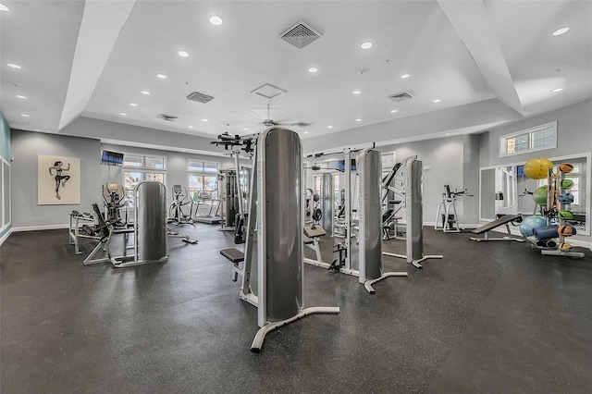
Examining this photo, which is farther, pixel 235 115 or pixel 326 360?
pixel 235 115

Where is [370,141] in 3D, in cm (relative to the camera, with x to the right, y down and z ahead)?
(284, -210, 936)

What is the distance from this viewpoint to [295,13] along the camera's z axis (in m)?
3.39

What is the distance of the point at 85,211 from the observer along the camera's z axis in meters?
8.84

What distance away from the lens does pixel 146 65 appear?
4.77m

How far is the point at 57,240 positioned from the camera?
21.0 ft

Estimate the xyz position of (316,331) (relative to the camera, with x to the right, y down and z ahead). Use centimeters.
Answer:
(18, 119, 217)

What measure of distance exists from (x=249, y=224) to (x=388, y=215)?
4.24 meters

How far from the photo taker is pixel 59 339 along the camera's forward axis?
6.67ft

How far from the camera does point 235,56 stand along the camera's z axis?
4.51 meters

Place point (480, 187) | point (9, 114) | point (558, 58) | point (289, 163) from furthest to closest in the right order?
point (480, 187)
point (9, 114)
point (558, 58)
point (289, 163)

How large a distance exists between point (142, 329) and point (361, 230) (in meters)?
2.59

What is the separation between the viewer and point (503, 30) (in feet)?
11.0

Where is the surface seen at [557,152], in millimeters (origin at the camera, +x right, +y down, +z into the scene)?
(6347, -1090, 5953)

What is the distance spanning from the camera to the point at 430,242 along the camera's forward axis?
6.13m

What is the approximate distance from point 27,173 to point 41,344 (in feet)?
29.9

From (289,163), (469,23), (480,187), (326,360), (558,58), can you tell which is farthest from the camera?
(480,187)

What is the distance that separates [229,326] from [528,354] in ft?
7.88

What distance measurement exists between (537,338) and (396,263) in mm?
2267

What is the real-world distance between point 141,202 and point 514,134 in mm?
9673

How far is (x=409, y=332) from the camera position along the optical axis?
215 cm

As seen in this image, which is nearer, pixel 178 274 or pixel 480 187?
pixel 178 274

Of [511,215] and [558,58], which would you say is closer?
[558,58]
